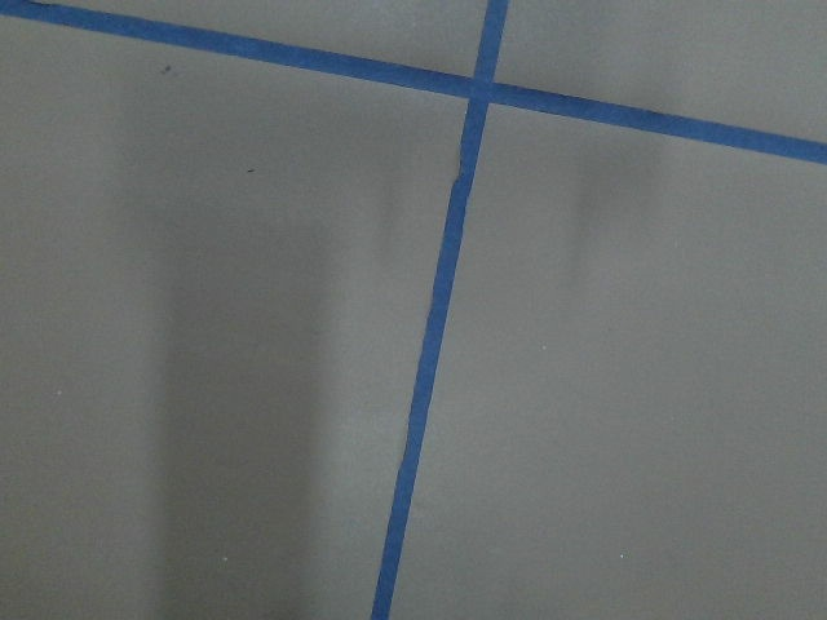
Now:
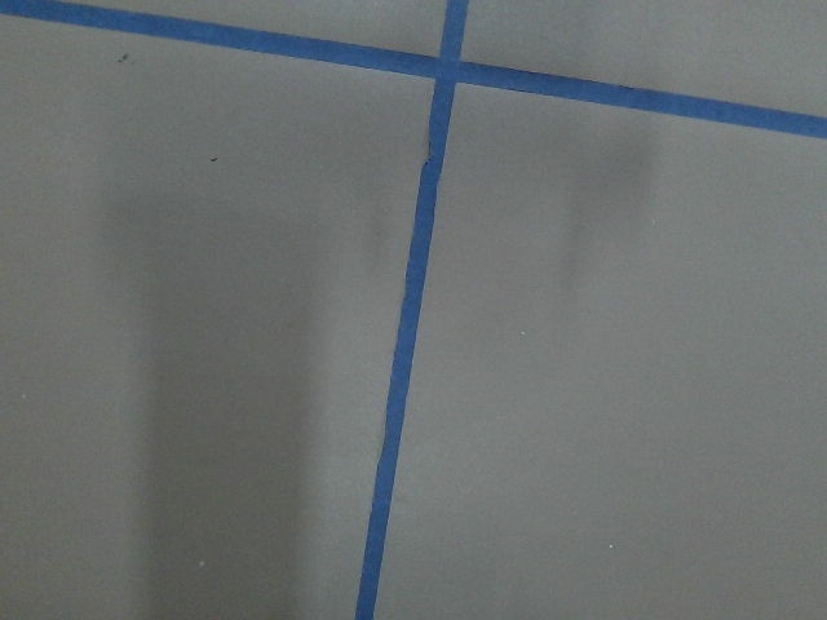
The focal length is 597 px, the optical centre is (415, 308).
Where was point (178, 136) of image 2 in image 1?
[216, 146]
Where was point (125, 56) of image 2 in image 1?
[168, 67]
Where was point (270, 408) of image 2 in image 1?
[296, 412]
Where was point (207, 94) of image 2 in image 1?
[246, 107]
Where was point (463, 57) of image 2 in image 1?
[496, 78]
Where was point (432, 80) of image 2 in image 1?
[465, 100]
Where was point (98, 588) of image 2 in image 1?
[122, 581]
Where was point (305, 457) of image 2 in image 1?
[328, 461]
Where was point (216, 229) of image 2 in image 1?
[250, 237]
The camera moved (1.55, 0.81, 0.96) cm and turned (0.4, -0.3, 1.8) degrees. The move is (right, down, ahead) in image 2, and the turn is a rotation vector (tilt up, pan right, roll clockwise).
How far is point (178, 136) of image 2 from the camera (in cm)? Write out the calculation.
Same point in image 1: (216, 146)
Lens distortion: small
Corrected for the turn = (216, 146) rotated by (-0.4, 0.3, -1.8) degrees = (215, 157)
Parallax in x = 215 − 178 = 37 px
Pixels from centre = 215 − 415 = -200 px
Depth = (focal length × move right − pixels from centre × move ahead) ÷ parallax = (597 × 1.55 − (-200) × 0.96) ÷ 37 = (925.35 − (-192)) ÷ 37 = 1117.35 ÷ 37 = 30.2 cm
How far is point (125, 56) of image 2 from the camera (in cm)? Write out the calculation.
Same point in image 1: (168, 67)
Lens distortion: small
Corrected for the turn = (168, 67) rotated by (-0.4, 0.3, -1.8) degrees = (165, 80)
Parallax in x = 165 − 125 = 40 px
Pixels from centre = 165 − 415 = -250 px
Depth = (focal length × move right − pixels from centre × move ahead) ÷ parallax = (597 × 1.55 − (-250) × 0.96) ÷ 40 = (925.35 − (-240)) ÷ 40 = 1165.35 ÷ 40 = 29.1 cm
